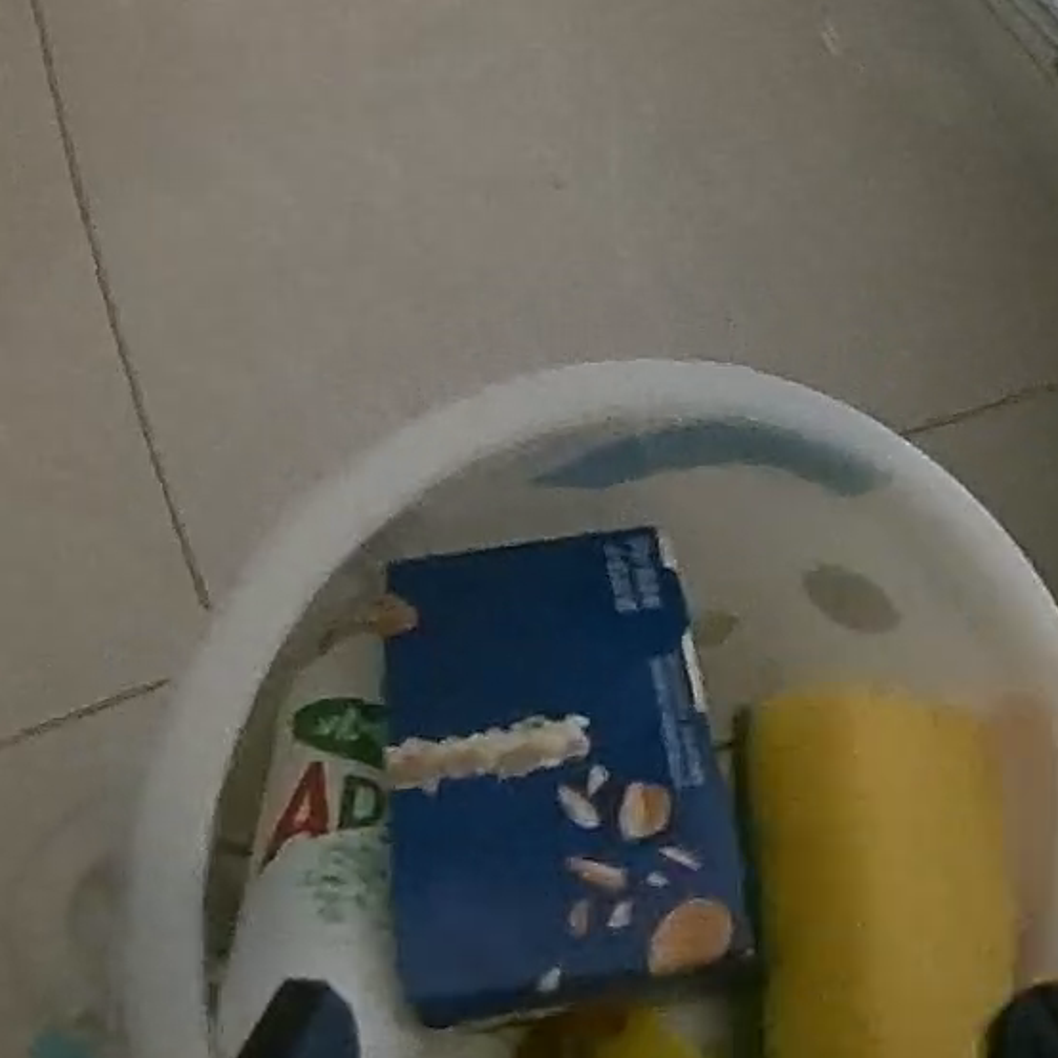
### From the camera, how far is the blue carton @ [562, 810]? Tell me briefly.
The blue carton @ [562, 810] is at a depth of 0.199 m.

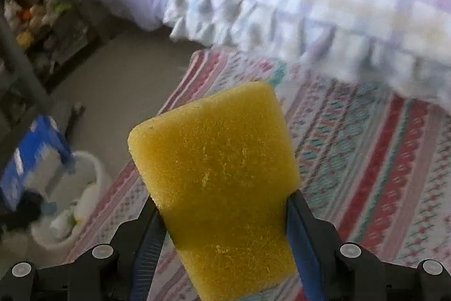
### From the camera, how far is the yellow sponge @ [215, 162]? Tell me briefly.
The yellow sponge @ [215, 162] is at a depth of 0.100 m.

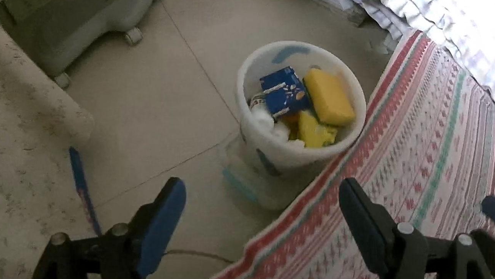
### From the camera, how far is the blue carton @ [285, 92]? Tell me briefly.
The blue carton @ [285, 92] is at a depth of 0.336 m.

